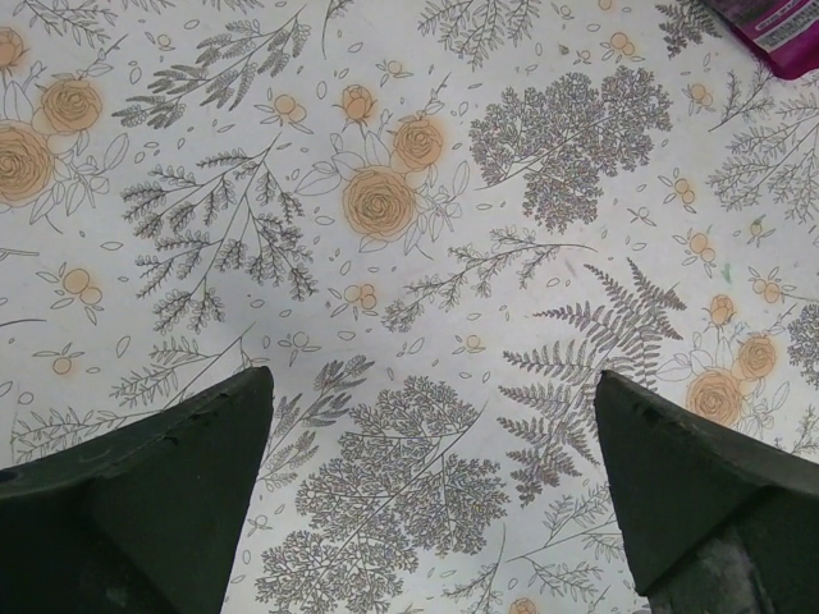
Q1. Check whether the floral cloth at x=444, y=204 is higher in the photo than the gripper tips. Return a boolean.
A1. True.

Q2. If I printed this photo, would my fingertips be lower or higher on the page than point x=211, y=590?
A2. In the photo, the fingertips appear higher than point x=211, y=590.

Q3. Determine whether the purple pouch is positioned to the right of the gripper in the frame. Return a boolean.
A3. true

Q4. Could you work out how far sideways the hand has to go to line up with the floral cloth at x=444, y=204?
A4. My estimate is 0.006 m to the right.

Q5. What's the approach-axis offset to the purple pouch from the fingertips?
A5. Around 0.245 m forward.

